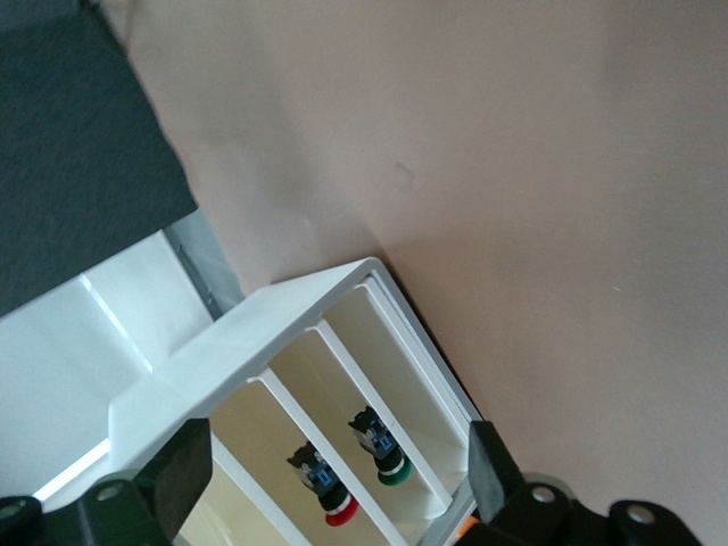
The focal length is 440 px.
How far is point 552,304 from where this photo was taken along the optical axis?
0.320 m

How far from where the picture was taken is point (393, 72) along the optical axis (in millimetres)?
302

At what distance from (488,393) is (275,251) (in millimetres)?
352

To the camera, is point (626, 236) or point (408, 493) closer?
point (626, 236)

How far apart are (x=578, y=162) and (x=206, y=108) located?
1.467 ft

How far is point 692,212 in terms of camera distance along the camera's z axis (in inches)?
8.63

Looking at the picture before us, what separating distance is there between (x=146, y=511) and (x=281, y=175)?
0.439 metres

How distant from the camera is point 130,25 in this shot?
0.550 m

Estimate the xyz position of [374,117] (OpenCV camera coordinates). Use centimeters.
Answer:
(0.6, -12.4, 34.0)

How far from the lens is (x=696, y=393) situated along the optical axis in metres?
0.276

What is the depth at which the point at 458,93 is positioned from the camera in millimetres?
276

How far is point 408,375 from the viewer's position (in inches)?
19.69

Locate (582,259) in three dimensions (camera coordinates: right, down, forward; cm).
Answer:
(13.8, -1.1, 28.0)

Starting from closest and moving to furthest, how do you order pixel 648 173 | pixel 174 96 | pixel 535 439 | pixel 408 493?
pixel 648 173 → pixel 535 439 → pixel 408 493 → pixel 174 96

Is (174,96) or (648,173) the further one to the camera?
(174,96)

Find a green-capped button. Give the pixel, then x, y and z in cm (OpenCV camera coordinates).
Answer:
[387, 464], at (2.0, 19.1, 44.9)

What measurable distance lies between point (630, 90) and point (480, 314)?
217 millimetres

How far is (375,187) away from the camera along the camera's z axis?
1.273ft

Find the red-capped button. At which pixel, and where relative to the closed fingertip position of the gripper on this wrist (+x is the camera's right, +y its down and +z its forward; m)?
(331, 501), offset (-0.025, 0.155, 0.262)

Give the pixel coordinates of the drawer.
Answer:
(267,449)
